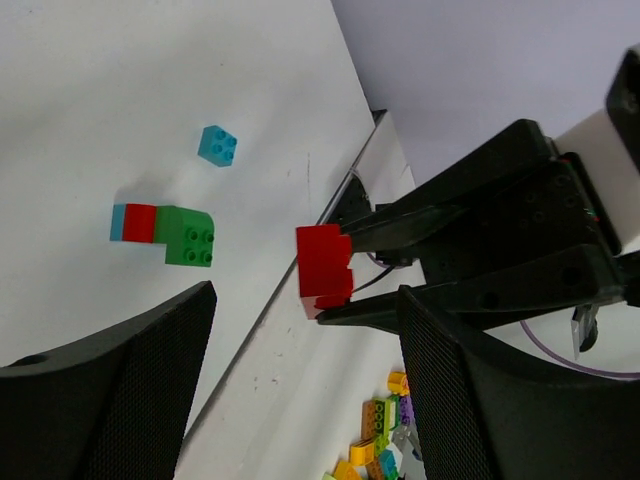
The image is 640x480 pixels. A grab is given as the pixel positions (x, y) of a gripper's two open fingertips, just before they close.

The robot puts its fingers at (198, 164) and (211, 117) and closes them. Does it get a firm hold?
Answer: Yes

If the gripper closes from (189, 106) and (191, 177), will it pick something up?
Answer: No

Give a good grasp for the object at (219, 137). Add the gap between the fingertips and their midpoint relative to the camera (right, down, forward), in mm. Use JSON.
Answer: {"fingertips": [[188, 134], [239, 158]], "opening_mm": 71, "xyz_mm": [-109, -101, 414]}

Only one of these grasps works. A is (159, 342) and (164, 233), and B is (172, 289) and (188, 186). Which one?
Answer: B

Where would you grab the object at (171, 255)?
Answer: [[169, 278], [172, 192]]

